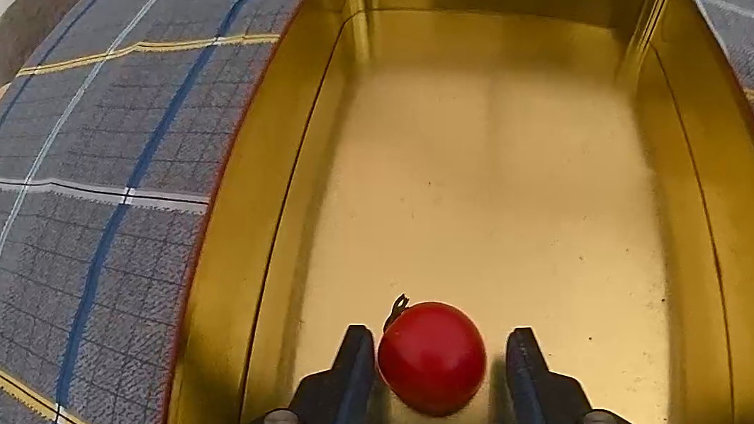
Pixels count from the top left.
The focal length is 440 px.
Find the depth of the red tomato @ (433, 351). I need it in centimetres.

The depth is 11.3 cm.

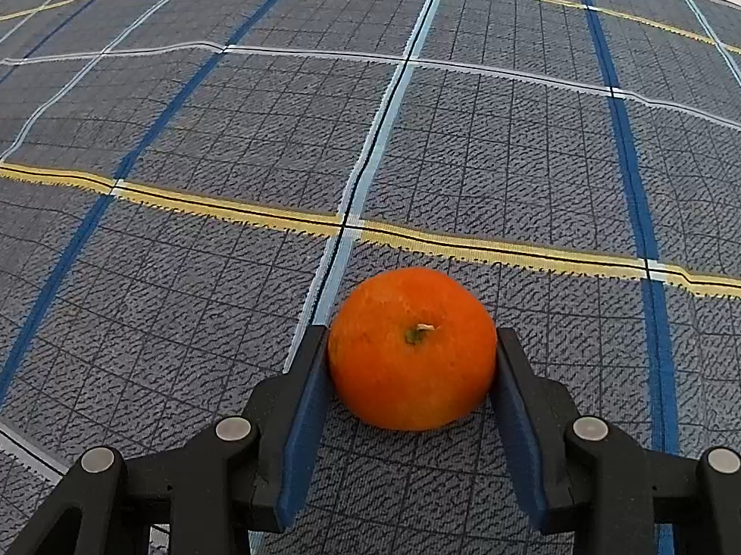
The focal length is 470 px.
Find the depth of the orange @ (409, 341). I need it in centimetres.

The depth is 9.7 cm.

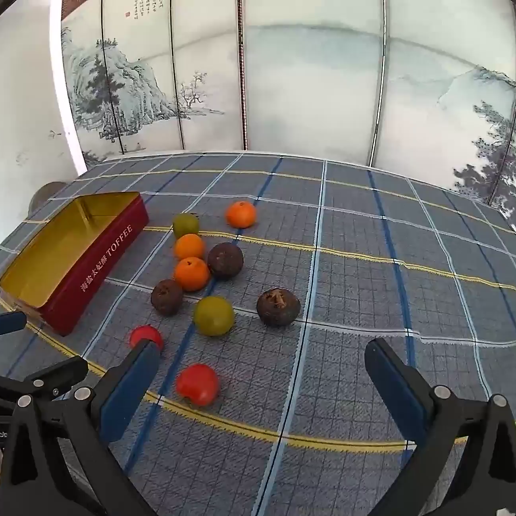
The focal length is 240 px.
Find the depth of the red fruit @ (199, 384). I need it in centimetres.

The depth is 16.0 cm.

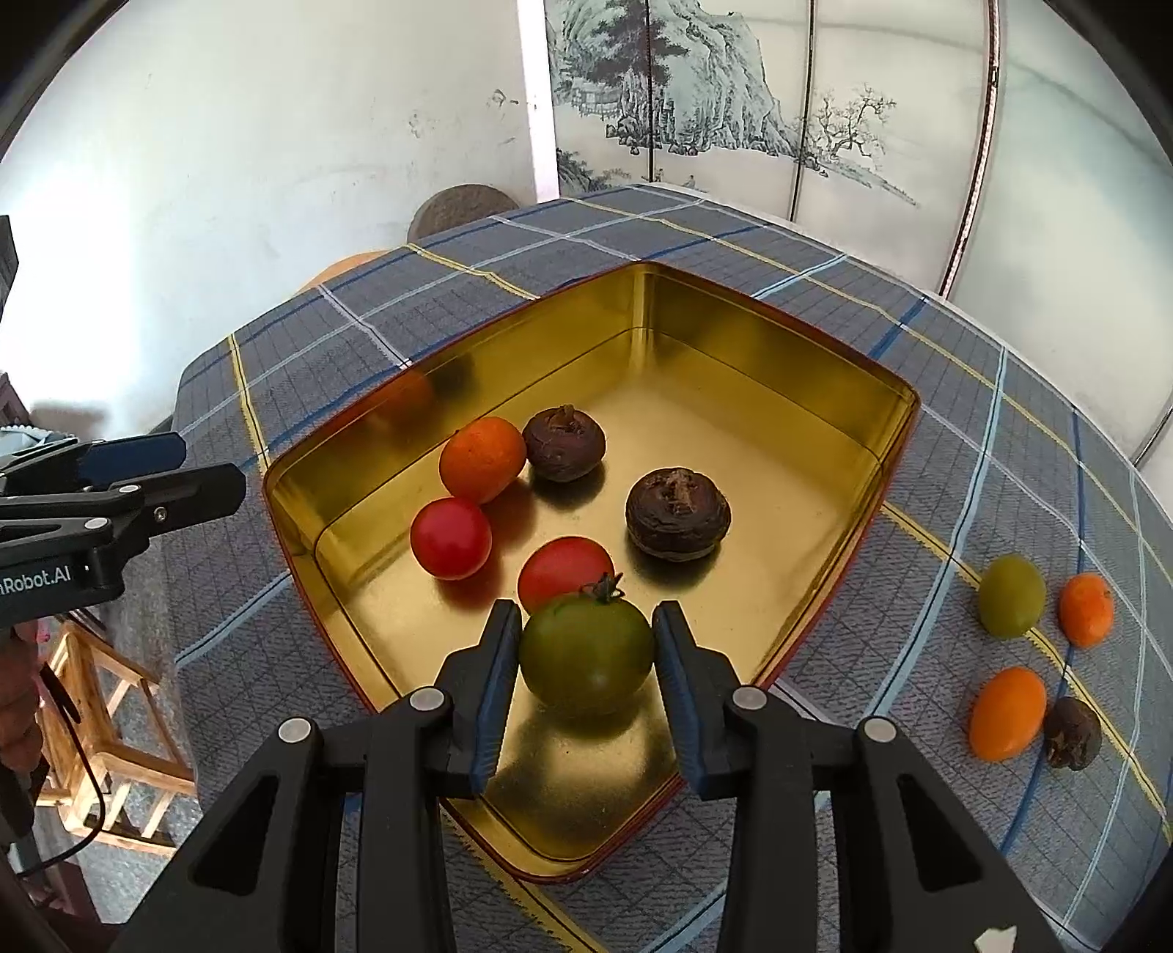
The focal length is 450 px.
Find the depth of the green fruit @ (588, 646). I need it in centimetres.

The depth is 10.0 cm.

